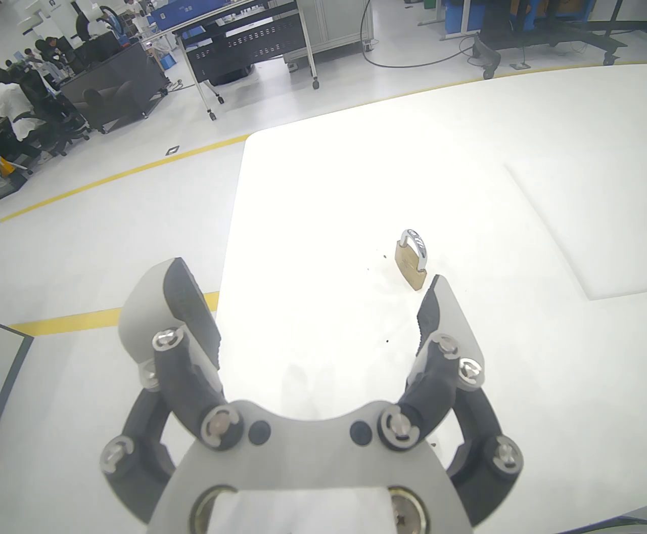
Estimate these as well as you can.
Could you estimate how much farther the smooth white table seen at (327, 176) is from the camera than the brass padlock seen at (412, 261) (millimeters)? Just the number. 140
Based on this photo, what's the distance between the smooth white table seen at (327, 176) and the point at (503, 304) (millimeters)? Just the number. 276
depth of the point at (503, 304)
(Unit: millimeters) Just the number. 220
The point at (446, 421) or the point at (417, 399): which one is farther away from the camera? point at (446, 421)
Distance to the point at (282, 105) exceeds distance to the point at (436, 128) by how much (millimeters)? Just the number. 1829
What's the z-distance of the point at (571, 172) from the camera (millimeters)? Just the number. 276
